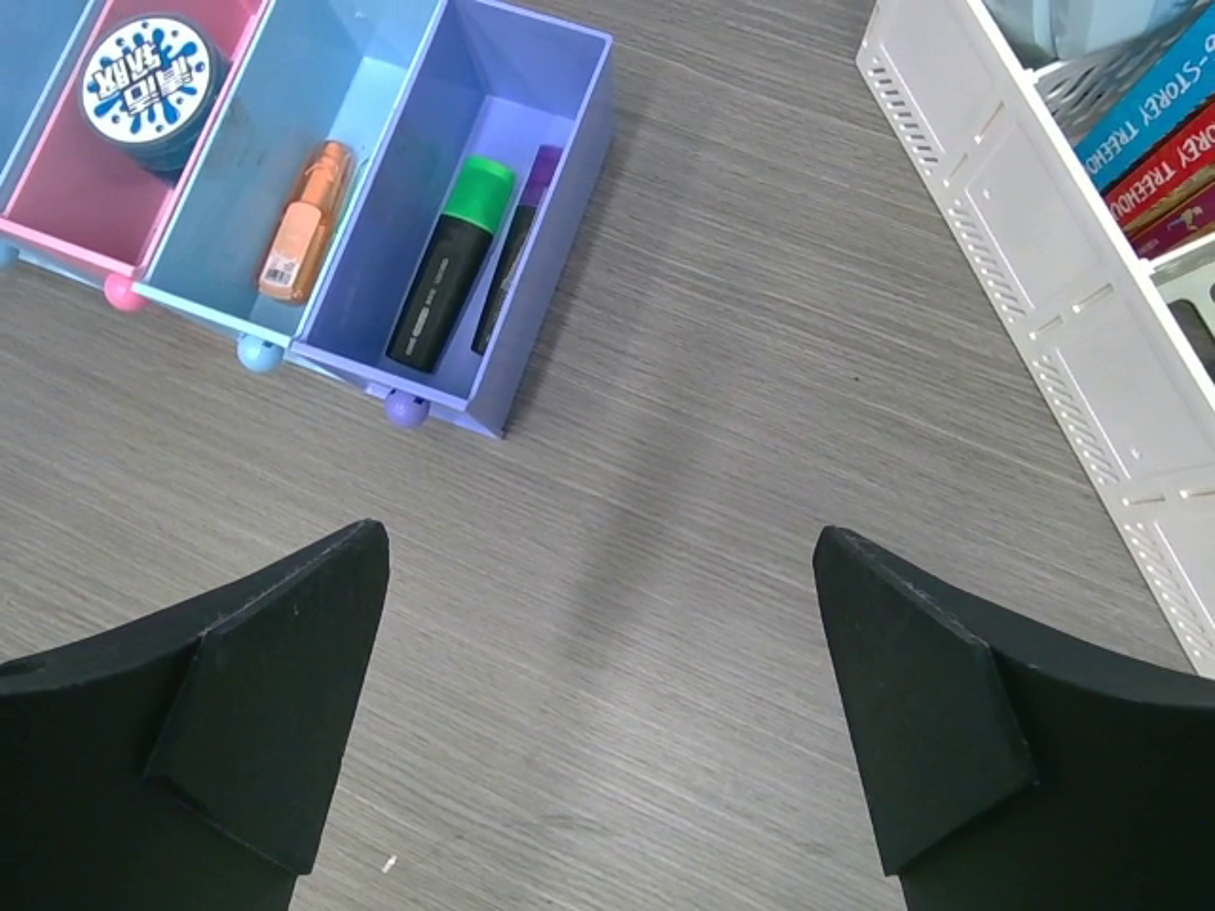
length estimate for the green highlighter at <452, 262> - 10.6 centimeters.
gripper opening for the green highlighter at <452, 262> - 2.5 centimeters.
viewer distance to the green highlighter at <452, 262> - 34.6 centimeters.
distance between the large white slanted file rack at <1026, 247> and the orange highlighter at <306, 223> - 32.3 centimeters.
